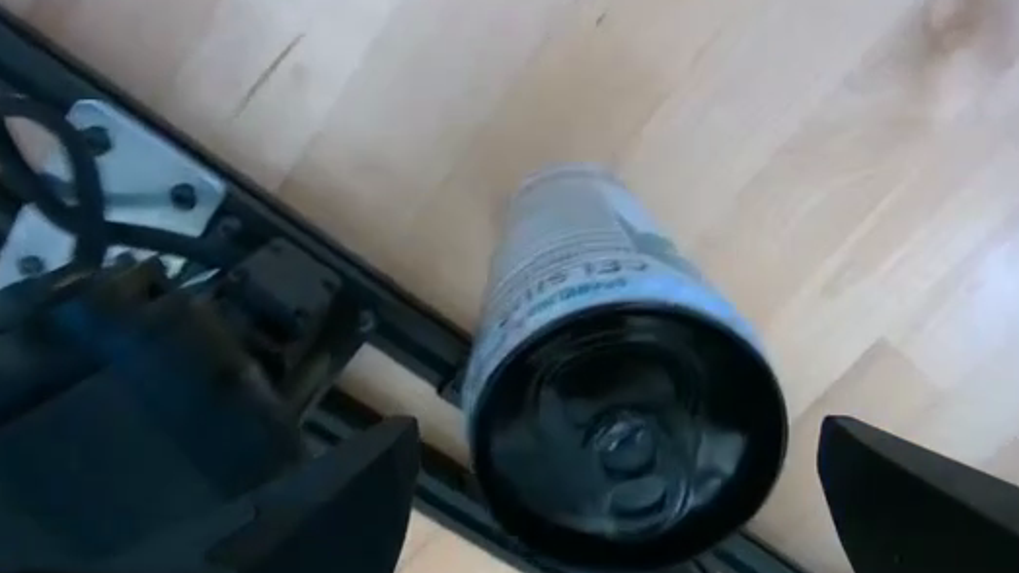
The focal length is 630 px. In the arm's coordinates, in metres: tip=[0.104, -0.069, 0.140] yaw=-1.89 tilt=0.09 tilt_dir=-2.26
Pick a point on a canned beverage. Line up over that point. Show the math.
Canned beverage: pixel (618, 373)
Spot straight below the gripper: (613, 442)
Gap right in the image ≈ -0.001 m
Gap up in the image ≈ 0.015 m
Image right, in the arm's axes = (cos(yaw), sin(yaw)) = (cos(-1.89), sin(-1.89)) = (-0.314, -0.949)
Image up, in the arm's axes = (-sin(yaw), cos(yaw)) = (0.949, -0.314)
Move = gap right * image right + gap up * image up = -0.001 * (-0.314, -0.949) + 0.015 * (0.949, -0.314) = (0.015, -0.004) m
Goal = tip + move = (0.104, -0.069) + (0.015, -0.004) = (0.119, -0.073) m
Distance to move = sqrt(0.015^2 + (-0.004)^2) = 0.016 m
Lined up before moving (within 0.02 m)? 0.016 < 0.02, so yes
